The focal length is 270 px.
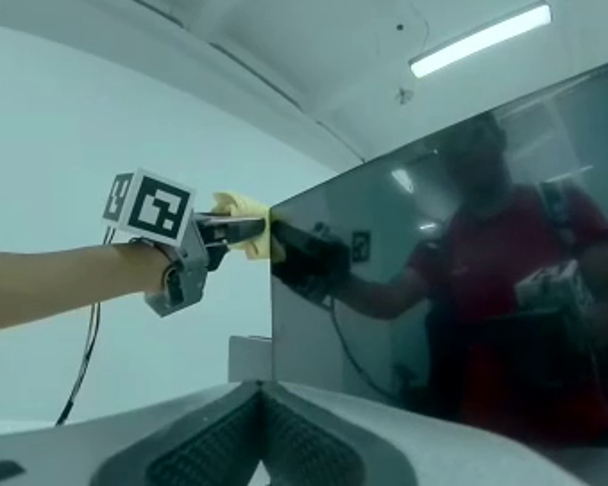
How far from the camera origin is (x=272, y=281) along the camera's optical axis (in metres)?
0.369

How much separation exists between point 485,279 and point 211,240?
0.274 m

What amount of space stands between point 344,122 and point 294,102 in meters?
0.823

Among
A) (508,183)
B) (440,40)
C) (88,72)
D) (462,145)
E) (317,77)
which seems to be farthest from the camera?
(317,77)

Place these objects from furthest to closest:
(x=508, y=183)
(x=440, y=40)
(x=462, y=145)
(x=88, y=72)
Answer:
1. (x=440, y=40)
2. (x=88, y=72)
3. (x=462, y=145)
4. (x=508, y=183)

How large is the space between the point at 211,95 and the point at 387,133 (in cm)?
241.5

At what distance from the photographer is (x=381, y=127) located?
11.341 feet

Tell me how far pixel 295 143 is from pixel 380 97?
1190mm

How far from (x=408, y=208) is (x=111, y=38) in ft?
8.167

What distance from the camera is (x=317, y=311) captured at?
30.2 centimetres

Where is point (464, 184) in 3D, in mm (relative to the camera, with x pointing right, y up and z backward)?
(129, 46, -204)

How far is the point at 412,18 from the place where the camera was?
2.023 metres

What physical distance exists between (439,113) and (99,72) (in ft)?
11.445

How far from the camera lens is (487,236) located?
187 mm

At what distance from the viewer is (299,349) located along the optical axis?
0.314 m

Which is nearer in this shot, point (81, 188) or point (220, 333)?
point (81, 188)

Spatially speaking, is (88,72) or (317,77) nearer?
(88,72)

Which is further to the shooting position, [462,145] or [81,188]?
[81,188]

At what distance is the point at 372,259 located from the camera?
0.260 m

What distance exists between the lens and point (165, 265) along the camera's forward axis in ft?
0.912

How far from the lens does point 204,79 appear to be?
6.781 ft

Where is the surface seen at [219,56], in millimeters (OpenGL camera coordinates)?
(-738, 1757, -2140)

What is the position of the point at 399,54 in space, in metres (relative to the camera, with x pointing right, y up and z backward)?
(1.022, 1.900, -2.411)
